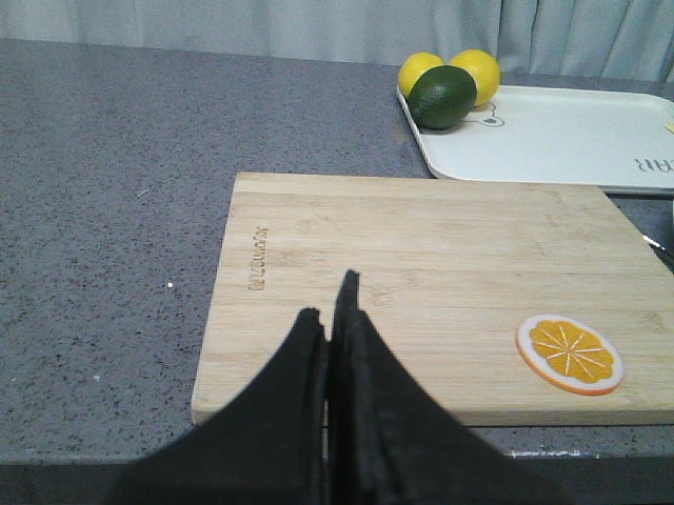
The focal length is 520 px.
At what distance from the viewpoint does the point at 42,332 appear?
0.31 meters

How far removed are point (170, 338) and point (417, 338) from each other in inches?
5.80

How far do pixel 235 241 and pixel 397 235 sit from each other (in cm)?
12.0

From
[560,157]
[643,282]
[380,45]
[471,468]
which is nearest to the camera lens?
[471,468]

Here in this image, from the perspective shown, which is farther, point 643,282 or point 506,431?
point 643,282

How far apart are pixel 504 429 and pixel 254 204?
0.24 m

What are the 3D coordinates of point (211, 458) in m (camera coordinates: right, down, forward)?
(-0.015, 0.027, 0.062)

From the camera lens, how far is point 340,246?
1.220 feet

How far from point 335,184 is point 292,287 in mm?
139

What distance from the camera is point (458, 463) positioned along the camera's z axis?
0.06 metres

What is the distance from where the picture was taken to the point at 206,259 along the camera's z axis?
14.72 inches

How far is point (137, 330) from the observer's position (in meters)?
0.31

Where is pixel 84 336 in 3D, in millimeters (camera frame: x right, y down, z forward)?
(-149, 63, 307)

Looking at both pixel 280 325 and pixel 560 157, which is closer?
pixel 280 325

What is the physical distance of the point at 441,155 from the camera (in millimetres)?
543

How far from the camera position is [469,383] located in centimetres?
28.0

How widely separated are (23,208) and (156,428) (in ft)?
0.80

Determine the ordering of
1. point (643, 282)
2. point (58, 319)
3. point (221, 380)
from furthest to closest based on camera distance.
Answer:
point (643, 282) > point (58, 319) > point (221, 380)

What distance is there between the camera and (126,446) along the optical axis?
252 millimetres

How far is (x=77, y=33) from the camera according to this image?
29.36 inches

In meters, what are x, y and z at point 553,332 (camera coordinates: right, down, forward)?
(0.129, 0.062, 0.312)

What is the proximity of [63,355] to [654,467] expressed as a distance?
1.076 ft
